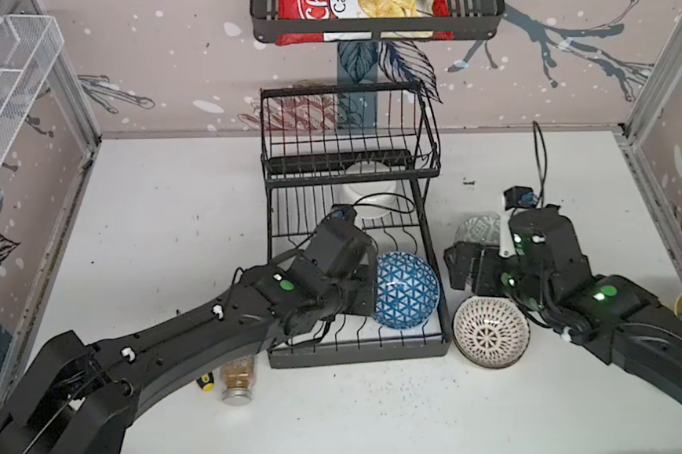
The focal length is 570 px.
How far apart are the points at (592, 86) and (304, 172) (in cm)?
63.5
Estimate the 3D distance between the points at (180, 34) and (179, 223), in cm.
36.2
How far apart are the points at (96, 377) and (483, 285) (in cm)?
47.6
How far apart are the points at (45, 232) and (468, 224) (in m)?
0.810
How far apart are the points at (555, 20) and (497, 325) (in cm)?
58.6
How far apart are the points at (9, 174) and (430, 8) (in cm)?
77.5
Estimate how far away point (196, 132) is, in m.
1.255
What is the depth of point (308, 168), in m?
1.118
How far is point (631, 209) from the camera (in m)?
1.108
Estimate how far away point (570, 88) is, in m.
1.199
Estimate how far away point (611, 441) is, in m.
0.825
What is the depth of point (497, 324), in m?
0.908
